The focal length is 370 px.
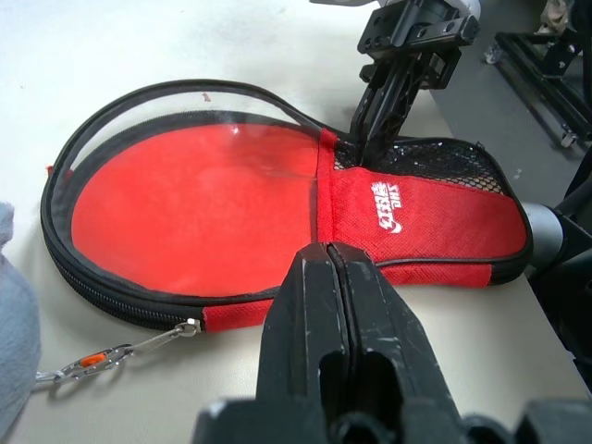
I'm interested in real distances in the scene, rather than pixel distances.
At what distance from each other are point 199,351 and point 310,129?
0.540ft

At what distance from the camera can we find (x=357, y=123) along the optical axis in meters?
0.251

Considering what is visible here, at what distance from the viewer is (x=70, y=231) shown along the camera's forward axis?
0.194 meters

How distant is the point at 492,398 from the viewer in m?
0.171

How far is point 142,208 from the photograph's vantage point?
210 millimetres

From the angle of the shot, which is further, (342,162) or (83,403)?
(342,162)

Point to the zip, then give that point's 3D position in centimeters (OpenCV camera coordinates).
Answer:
[121, 311], at (-8.3, 4.1, 17.2)

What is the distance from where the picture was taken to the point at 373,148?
0.242 m

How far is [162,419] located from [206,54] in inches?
12.98

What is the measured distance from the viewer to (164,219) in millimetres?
207

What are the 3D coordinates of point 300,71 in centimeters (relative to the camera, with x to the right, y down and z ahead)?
(0.4, -14.6, 34.9)

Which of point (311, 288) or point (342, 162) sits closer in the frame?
point (311, 288)

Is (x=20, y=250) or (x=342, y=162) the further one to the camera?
(x=342, y=162)

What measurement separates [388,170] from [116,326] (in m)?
0.183

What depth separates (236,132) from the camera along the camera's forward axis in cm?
25.9

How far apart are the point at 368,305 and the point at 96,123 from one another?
0.238 m

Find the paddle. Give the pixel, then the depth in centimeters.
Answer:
[185,199], 21.9 centimeters

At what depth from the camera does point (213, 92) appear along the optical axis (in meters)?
0.267

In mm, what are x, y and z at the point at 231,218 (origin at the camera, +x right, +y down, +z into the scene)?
(-37, -3, 213)
